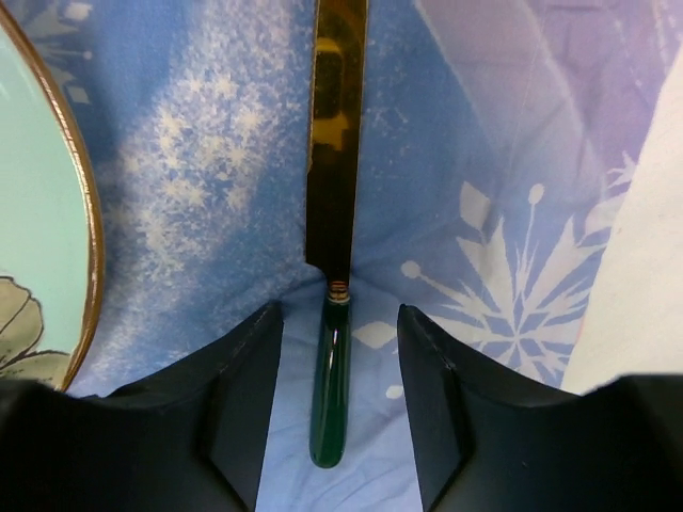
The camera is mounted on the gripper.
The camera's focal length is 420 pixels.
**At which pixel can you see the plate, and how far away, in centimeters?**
<37, 213>, 12 centimetres

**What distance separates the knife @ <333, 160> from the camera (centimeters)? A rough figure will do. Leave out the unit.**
13

